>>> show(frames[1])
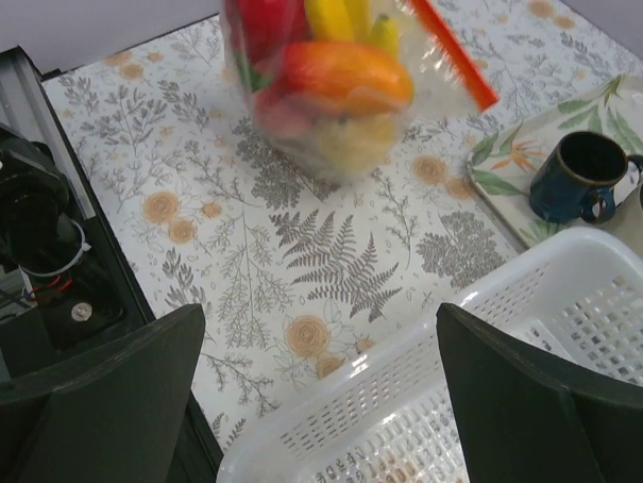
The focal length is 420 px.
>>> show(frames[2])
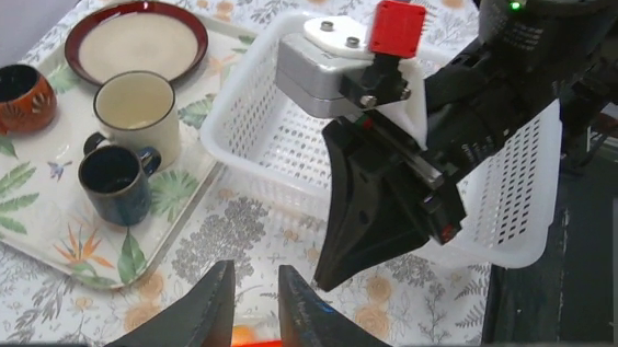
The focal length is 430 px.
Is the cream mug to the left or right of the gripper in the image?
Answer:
Left
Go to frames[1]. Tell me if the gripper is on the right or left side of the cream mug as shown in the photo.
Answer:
Left
